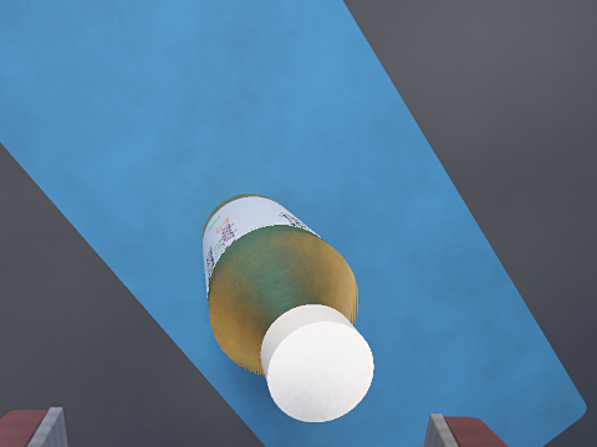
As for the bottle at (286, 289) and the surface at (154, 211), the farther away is the surface at (154, 211).
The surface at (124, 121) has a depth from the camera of twenty-six centimetres.
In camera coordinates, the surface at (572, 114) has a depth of thirty-two centimetres.
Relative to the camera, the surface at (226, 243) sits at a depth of nineteen centimetres.
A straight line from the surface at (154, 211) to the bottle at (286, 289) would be fifteen centimetres long.
